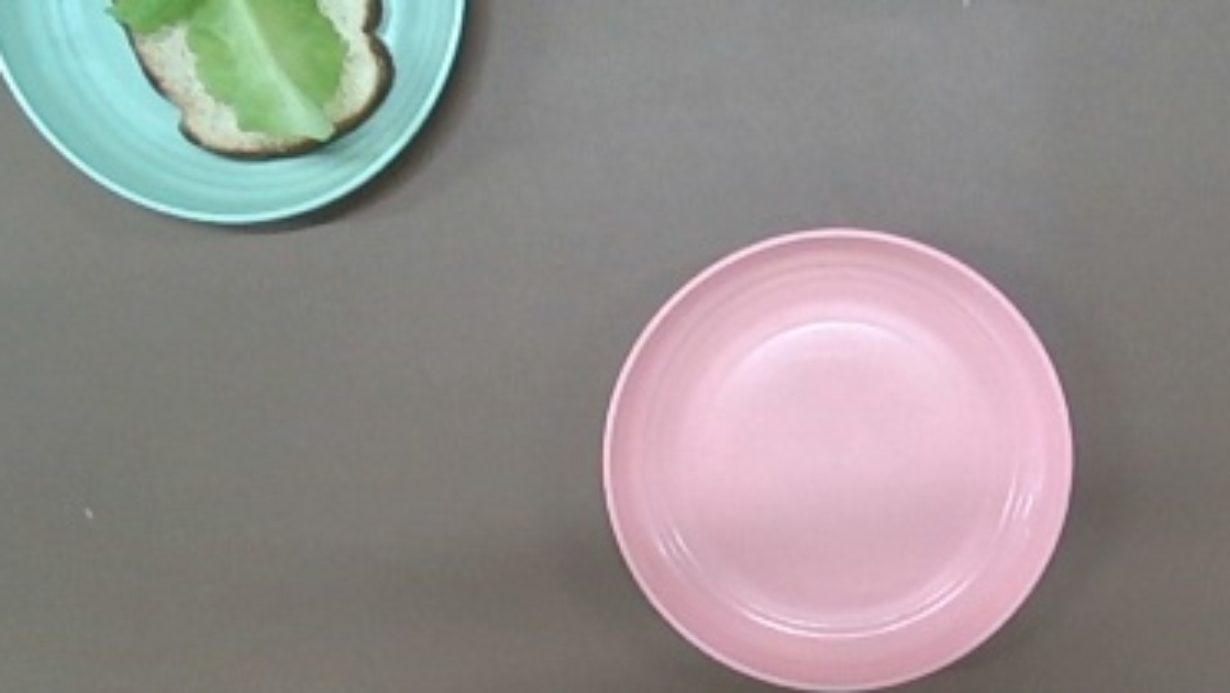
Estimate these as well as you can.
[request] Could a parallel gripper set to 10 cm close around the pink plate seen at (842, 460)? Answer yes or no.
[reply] No
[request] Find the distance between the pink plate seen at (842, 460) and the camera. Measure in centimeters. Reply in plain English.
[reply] The pink plate seen at (842, 460) is at a depth of 56.3 cm.
